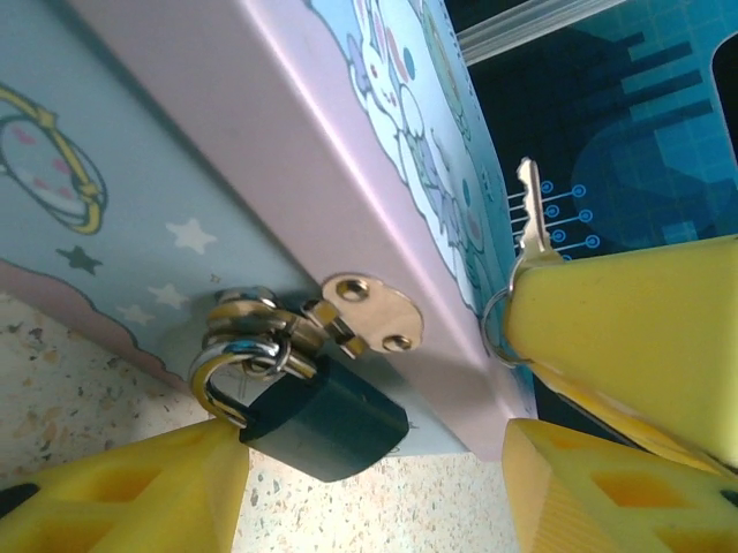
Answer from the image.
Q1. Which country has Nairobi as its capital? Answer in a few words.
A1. Kenya

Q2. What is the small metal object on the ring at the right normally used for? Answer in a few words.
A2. Opening a lock

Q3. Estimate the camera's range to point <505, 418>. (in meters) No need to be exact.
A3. 0.10 m.

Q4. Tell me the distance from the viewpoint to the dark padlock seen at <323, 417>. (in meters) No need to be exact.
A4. 0.08 m.

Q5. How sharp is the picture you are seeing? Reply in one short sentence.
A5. The picture is slightly soft and grainy, but the main objects are still clear.

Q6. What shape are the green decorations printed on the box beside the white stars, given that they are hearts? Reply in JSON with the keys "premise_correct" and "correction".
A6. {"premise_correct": false, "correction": "The dark green decoration near the white stars is a star, not a heart."}

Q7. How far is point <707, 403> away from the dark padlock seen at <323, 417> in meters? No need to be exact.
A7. 0.06 m.

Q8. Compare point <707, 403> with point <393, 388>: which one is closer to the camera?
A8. Point <707, 403>.

